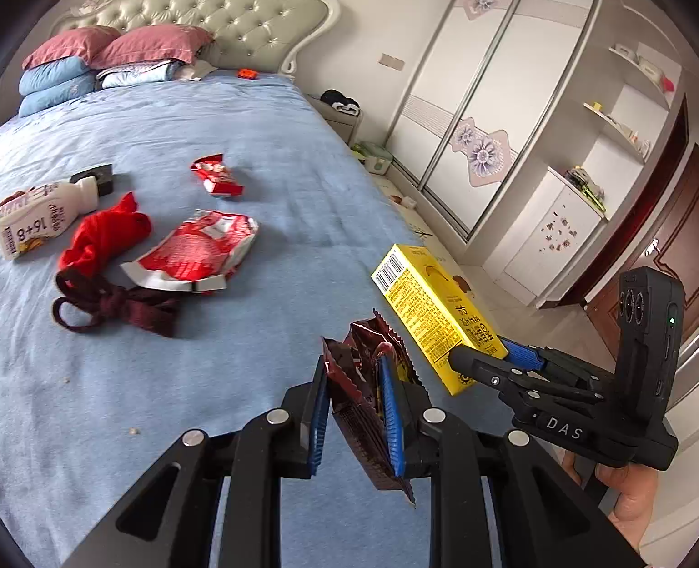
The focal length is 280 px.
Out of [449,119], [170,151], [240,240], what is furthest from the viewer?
[449,119]

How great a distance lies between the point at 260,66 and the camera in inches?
50.32

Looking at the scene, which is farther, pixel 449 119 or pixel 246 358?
pixel 449 119

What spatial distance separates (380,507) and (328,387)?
3.41 inches

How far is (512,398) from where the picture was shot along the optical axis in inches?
4.78

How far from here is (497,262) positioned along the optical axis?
1458 millimetres

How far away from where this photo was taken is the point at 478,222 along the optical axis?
1.347 m

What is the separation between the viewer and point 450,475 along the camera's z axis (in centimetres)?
5.0

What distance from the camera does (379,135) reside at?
204.4 cm

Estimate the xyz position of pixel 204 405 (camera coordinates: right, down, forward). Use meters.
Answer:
(-0.081, 0.067, 0.130)

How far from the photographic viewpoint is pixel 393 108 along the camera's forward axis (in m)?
1.888

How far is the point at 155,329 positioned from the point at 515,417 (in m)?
0.209

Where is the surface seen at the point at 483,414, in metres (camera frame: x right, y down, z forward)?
(0.106, 0.103, 0.186)

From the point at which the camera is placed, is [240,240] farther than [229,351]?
Yes

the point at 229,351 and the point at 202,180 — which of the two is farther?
the point at 202,180

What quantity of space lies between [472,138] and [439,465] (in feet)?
5.598

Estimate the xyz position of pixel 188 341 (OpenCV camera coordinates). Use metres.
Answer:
(-0.103, 0.036, 0.154)

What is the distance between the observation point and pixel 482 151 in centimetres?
129.2

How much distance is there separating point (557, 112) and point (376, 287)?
135.4 centimetres

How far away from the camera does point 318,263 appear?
0.252 metres

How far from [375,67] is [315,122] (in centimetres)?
151.3

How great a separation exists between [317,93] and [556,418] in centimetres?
213.2

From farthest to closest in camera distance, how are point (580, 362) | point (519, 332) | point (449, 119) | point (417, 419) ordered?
1. point (449, 119)
2. point (519, 332)
3. point (580, 362)
4. point (417, 419)
